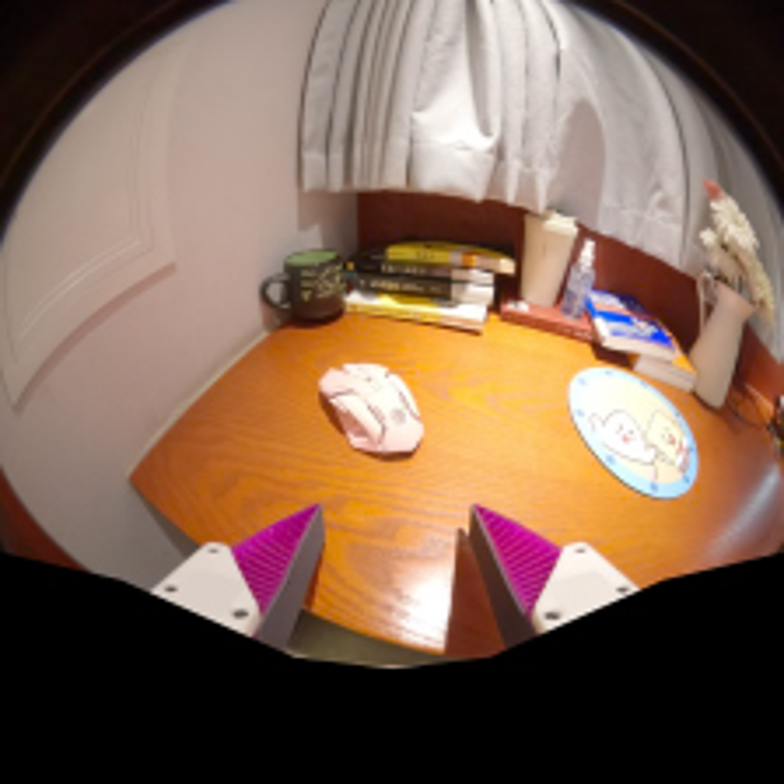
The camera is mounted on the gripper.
farther object (the blue book near <621, 323> | the mouse near <376, 411>): the blue book
the small bottle near <582, 278> observed depth: 14.8 inches
the mouse near <376, 411> grasp width: 2.4 inches
estimated depth of the pale cylindrical container near <547, 239>: 14.7 inches
